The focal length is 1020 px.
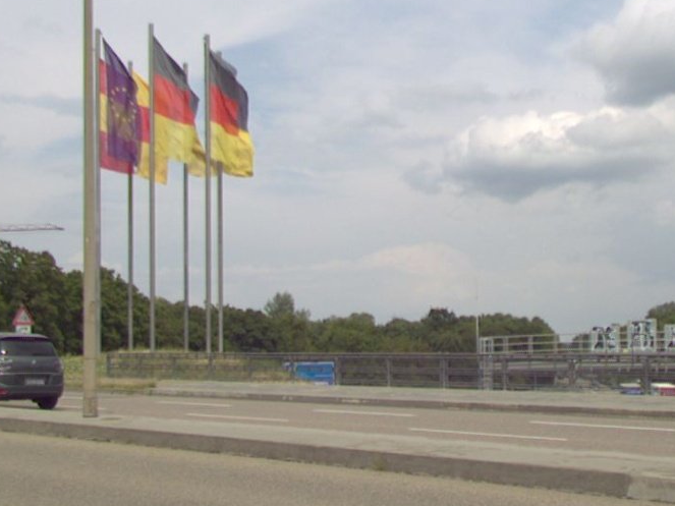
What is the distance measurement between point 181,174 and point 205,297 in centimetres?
1031

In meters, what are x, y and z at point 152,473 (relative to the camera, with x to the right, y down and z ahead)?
(-2.12, 2.47, 11.64)

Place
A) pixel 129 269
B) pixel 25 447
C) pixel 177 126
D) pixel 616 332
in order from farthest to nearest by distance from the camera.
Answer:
1. pixel 129 269
2. pixel 177 126
3. pixel 616 332
4. pixel 25 447

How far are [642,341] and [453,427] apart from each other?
3202cm

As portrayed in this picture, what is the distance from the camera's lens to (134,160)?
203 feet

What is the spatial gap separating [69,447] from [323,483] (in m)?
5.22

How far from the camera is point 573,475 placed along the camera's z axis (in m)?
8.71

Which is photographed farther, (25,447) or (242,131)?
(242,131)

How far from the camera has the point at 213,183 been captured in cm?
6785

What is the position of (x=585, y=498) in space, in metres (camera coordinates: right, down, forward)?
(2.15, 2.06, 8.59)

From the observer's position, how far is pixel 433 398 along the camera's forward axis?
29.6 meters

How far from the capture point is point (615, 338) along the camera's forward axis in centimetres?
4876

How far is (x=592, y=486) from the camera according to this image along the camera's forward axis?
28.2ft

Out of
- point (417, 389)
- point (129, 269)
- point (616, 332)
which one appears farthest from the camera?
point (129, 269)

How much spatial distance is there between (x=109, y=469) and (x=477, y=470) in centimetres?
477

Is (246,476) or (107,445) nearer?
(246,476)

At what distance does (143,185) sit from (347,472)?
192ft

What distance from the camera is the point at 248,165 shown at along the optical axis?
65429mm

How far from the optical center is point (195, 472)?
1146cm

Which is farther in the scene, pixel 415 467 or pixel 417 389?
pixel 417 389

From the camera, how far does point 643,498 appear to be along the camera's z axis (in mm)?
8250

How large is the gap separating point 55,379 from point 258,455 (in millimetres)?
9712

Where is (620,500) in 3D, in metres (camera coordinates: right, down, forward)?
(2.40, 2.03, 8.39)
